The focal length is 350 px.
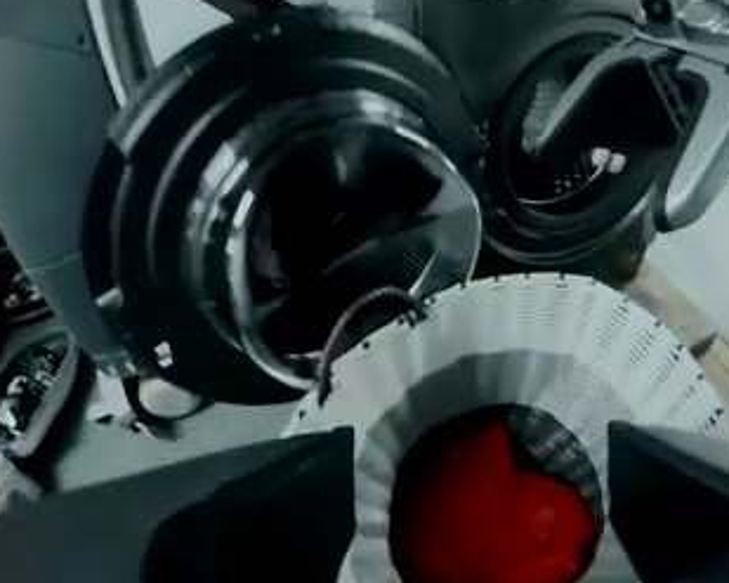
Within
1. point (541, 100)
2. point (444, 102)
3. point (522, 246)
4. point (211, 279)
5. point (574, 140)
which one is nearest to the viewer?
point (574, 140)

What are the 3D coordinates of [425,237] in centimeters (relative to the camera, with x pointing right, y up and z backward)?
(6.2, 5.6, -36.3)

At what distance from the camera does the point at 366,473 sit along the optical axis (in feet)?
1.411

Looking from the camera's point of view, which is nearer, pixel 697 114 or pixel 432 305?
pixel 697 114

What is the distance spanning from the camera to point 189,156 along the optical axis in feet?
0.918

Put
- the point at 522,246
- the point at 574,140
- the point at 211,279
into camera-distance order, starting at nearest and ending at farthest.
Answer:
the point at 574,140 → the point at 211,279 → the point at 522,246

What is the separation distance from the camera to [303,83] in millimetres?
289

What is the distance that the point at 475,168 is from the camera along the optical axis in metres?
0.458

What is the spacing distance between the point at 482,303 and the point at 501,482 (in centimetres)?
29.9

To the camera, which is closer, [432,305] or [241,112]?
[241,112]

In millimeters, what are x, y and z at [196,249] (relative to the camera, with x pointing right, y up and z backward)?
(-143, 33, -306)

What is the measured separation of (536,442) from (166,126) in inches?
26.13

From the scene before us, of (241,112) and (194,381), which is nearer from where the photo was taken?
(241,112)

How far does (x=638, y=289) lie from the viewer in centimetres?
77.5

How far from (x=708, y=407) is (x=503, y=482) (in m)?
0.334

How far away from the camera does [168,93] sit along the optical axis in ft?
0.824

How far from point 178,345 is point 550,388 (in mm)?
493

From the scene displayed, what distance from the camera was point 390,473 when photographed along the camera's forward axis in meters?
0.491

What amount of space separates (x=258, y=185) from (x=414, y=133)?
149 mm

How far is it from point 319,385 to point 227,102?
9.80 inches

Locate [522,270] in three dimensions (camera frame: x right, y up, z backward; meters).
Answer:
(0.324, 0.041, -0.685)

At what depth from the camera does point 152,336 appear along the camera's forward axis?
1.124 feet

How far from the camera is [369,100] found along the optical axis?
1.029ft
